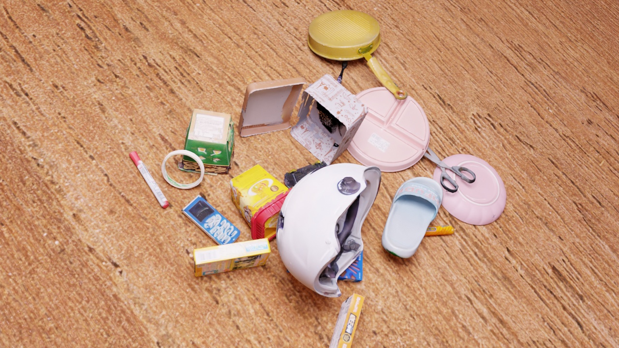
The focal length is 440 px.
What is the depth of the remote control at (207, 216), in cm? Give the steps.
Opposite edges: (189, 202), (233, 241)
Actual size across the view ≈ 12.1 cm
Size in pixels = √((233 − 189)² + (241 − 202)²) = 59 px
Distance = focal length × actual size ÷ size in pixels = 440 × 12.1 ÷ 59 = 90.2 cm
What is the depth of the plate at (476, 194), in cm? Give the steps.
Opposite edges: (472, 155), (472, 224)
Actual size across the view ≈ 16.9 cm
Size in pixels = 224 − 155 = 69 px
Distance = focal length × actual size ÷ size in pixels = 440 × 16.9 ÷ 69 = 107.8 cm
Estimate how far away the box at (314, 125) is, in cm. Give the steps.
Opposite edges: (348, 91), (302, 146)
Actual size across the view ≈ 16.0 cm
Size in pixels = √((348 − 302)² + (146 − 91)²) = 72 px
Distance = focal length × actual size ÷ size in pixels = 440 × 16.0 ÷ 72 = 97.8 cm
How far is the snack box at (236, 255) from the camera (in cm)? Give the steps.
Opposite edges: (194, 262), (270, 249)
Actual size across the view ≈ 14.8 cm
Size in pixels = √((270 − 194)² + (262 − 249)²) = 77 px
Distance = focal length × actual size ÷ size in pixels = 440 × 14.8 ÷ 77 = 84.6 cm
